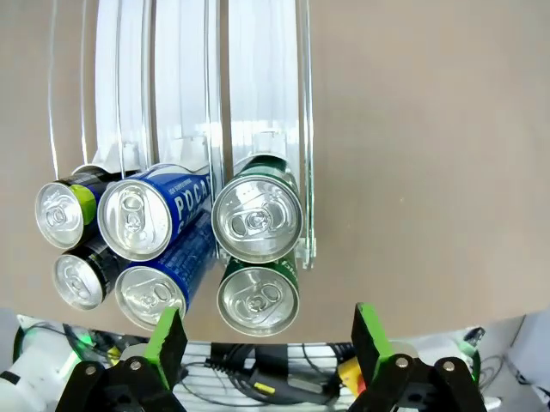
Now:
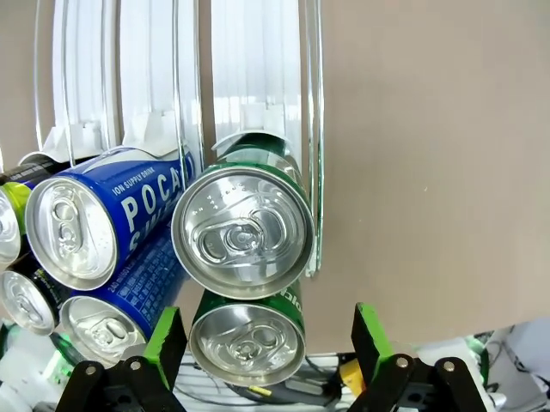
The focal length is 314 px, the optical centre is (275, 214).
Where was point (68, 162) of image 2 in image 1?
[119, 173]
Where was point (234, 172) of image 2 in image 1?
[252, 179]
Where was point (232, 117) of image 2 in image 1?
[245, 143]
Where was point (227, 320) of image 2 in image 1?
[244, 280]
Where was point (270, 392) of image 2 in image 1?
[274, 390]
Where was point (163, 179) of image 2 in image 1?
[197, 188]
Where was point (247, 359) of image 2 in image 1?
[258, 311]
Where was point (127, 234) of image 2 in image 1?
[177, 221]
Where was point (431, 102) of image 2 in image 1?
[405, 128]
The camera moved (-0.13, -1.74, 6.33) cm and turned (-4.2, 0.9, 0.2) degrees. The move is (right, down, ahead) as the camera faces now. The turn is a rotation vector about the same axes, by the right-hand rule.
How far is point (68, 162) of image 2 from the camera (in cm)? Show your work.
Match in image 1: (119, 173)
Lens distortion: too large to triangulate
Estimated depth ≈ 17.9 cm
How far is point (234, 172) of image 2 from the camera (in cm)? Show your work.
Match in image 1: (252, 179)
Lens distortion: small
With the camera's turn undone = (252, 179) rotated by (4.2, -0.9, -0.2) degrees = (247, 155)
Shift in y = 155 − 172 = -17 px
Pixels from centre = 155 − 214 = -59 px
Depth = (focal length × move down − pixels from centre × move ahead) / shift = (314 × (-1.74) − (-59) × 6.33) / (-17) = (-546.36 − (-373.47)) / (-17) = -172.89 / (-17) = 10.2 cm
